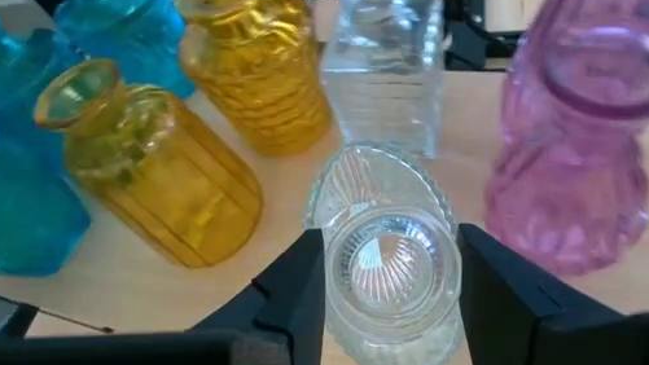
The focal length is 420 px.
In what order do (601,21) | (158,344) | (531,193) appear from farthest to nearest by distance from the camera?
(531,193) → (601,21) → (158,344)

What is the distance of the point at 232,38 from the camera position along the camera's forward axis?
0.20 meters

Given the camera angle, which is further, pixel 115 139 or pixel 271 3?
pixel 271 3

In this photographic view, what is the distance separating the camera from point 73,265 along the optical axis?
268 mm

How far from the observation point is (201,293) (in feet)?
0.76

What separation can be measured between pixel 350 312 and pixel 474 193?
0.450 feet

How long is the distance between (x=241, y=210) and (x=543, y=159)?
15.0 cm

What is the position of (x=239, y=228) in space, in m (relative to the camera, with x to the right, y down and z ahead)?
(-0.046, 0.025, 0.230)

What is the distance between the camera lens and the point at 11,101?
23.4 centimetres

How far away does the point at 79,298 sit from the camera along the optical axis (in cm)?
25.5

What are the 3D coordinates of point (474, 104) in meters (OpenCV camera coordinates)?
(0.091, -0.047, 0.247)

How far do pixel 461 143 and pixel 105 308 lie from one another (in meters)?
0.23

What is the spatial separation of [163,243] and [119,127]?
2.59 inches

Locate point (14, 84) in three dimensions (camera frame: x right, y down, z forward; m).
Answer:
(-0.167, -0.053, 0.233)

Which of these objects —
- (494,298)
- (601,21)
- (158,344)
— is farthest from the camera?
(601,21)

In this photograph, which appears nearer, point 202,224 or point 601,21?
point 601,21

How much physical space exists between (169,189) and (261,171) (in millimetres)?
76

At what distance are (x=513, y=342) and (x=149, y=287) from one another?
0.725 ft

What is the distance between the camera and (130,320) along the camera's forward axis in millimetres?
237

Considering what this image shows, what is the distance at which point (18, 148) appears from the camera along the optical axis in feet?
0.75

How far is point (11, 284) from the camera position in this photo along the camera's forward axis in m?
0.27

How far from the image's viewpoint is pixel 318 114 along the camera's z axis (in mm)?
248

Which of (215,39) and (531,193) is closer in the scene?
(531,193)
